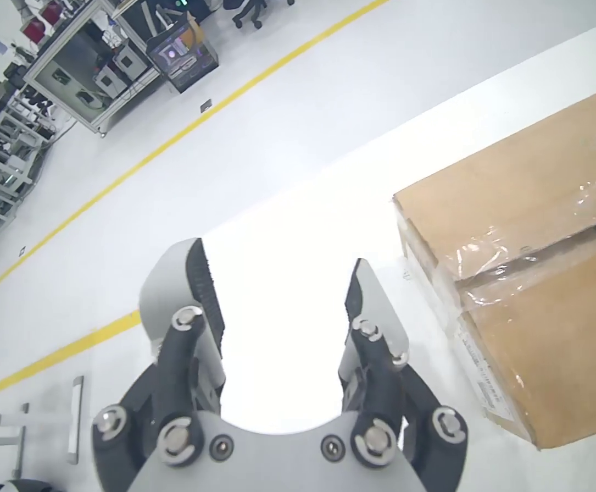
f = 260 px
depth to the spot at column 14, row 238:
9 ft.
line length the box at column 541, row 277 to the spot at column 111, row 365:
6 ft.
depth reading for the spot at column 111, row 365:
4 ft.
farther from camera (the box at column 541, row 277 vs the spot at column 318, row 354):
The spot at column 318, row 354.
